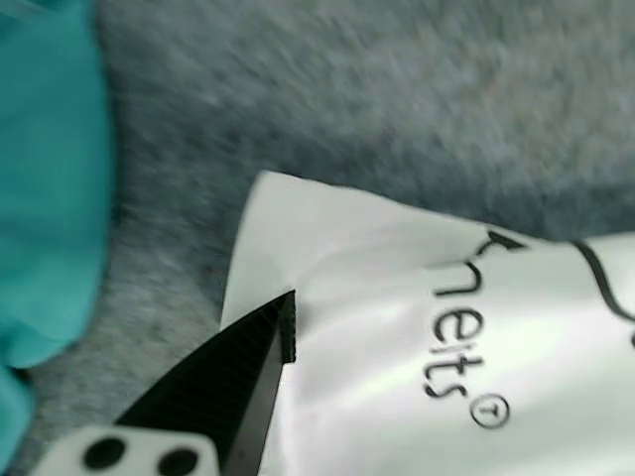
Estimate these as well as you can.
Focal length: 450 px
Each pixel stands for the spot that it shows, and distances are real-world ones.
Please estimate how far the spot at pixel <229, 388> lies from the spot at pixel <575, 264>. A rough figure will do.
9 cm.
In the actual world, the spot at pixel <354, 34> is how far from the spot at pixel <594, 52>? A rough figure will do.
6 cm.
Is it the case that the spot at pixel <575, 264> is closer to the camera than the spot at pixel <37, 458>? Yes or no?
Yes.
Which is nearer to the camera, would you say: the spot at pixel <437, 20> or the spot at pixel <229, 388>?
The spot at pixel <229, 388>.
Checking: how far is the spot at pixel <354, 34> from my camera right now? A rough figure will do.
12 cm.
